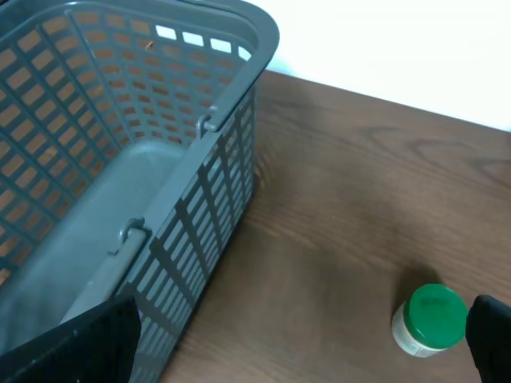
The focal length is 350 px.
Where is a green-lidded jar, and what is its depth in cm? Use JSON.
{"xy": [429, 318], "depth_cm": 37.4}
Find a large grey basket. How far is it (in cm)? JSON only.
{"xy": [102, 81], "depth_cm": 45.6}
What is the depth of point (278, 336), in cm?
43.9
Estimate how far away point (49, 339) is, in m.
0.069
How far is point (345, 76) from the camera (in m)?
0.676
